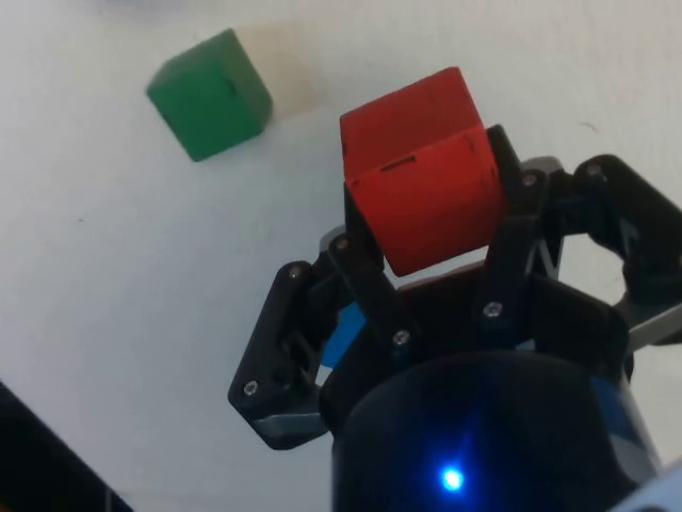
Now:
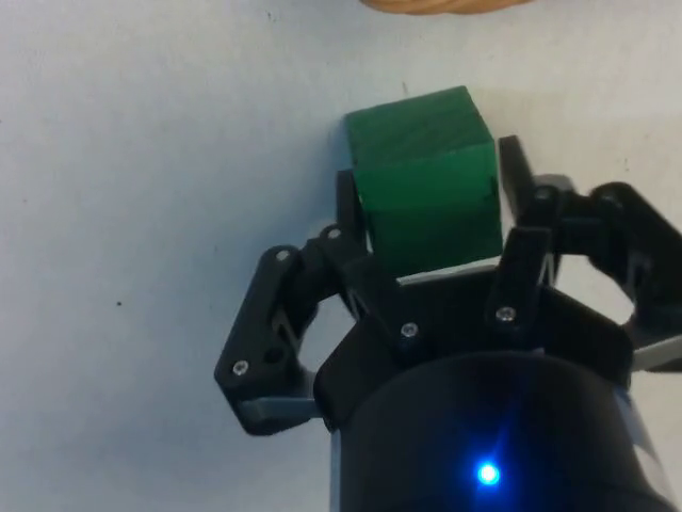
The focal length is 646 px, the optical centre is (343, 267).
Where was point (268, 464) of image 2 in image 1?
[223, 338]
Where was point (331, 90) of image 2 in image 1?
[154, 48]
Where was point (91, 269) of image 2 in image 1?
[57, 198]
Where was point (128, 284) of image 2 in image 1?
[82, 205]
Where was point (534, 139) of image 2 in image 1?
[296, 56]
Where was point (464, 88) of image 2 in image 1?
[233, 30]
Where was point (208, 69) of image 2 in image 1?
[79, 51]
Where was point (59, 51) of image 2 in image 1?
out of view
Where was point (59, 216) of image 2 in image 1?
[28, 164]
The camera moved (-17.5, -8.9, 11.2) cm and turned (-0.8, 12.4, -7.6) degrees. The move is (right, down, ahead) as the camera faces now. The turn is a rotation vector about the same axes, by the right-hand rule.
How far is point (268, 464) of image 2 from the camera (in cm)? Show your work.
In image 1: (223, 338)
Lens distortion: small
Corrected for the turn = (223, 338) rotated by (0.8, -12.4, 7.6) degrees = (62, 306)
Parallax in x = 62 - 268 = -206 px
Pixels from centre = 62 - 343 = -281 px
Depth = (focal length · move right - pixels from centre · move ahead) / parallax = (646 · (-17.5) - (-281) · 11.2) / (-206) = (-11305 - (-3147.2)) / (-206) = -8157.8 / (-206) = 39.6 cm
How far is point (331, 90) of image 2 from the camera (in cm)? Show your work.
In image 1: (154, 48)
Lens distortion: small
Corrected for the turn = (154, 48) rotated by (0.8, -12.4, 7.6) degrees = (24, -17)
Parallax in x = 24 - 331 = -307 px
Pixels from centre = 24 - 343 = -319 px
Depth = (focal length · move right - pixels from centre · move ahead) / parallax = (646 · (-17.5) - (-319) · 11.2) / (-307) = (-11305 - (-3572.8)) / (-307) = -7732.2 / (-307) = 25.2 cm
